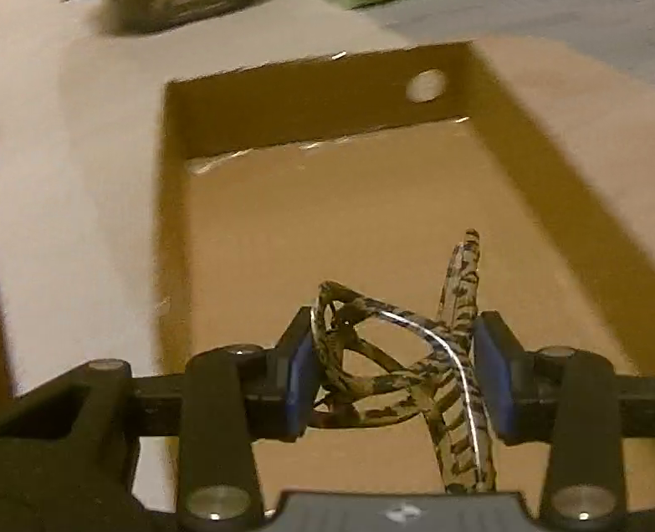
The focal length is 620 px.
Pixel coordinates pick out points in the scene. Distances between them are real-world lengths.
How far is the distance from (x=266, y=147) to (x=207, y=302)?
14.0 centimetres

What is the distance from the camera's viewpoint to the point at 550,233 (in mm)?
343

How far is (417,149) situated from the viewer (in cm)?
42.3

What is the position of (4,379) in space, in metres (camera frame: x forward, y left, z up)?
(0.917, 0.530, -0.201)

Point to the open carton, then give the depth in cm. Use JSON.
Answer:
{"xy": [336, 211], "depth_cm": 38.3}

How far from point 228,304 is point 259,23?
372 mm

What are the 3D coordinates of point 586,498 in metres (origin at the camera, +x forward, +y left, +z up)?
(0.062, -0.028, -0.027)

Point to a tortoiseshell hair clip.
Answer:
(411, 362)

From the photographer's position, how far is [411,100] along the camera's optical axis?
42.8 cm

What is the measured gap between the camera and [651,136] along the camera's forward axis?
1.378 feet

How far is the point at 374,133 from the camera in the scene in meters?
0.44

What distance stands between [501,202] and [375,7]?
32.4 centimetres

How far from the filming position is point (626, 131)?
42.7 centimetres

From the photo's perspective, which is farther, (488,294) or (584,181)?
(488,294)

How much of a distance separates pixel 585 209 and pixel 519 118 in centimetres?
8.2

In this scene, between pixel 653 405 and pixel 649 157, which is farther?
pixel 649 157

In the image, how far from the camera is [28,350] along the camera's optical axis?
1.084 ft

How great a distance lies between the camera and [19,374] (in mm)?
320

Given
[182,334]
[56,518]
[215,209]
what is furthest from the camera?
[215,209]
